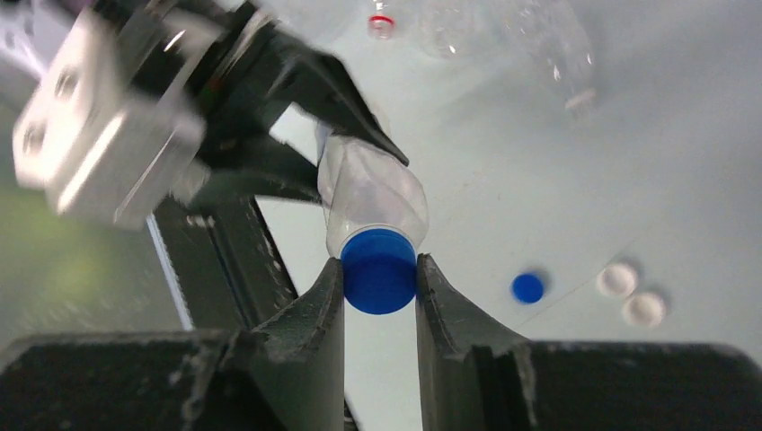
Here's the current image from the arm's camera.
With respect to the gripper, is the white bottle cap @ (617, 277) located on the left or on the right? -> Right
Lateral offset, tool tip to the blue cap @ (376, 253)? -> Left: 2 mm
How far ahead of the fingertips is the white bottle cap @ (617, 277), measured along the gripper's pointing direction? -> 109 mm
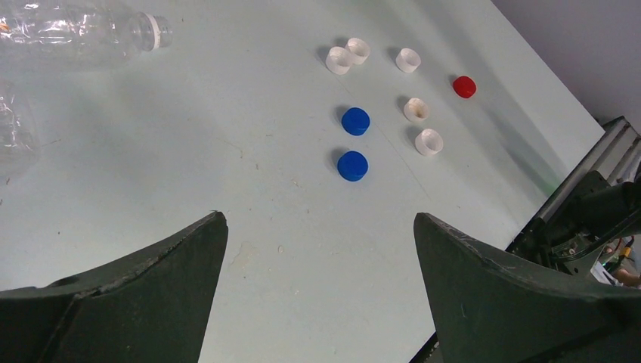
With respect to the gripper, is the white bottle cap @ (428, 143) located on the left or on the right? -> Right
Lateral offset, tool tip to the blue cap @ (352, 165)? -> Right: 33 mm
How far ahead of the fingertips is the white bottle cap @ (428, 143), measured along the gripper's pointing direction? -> 204 mm
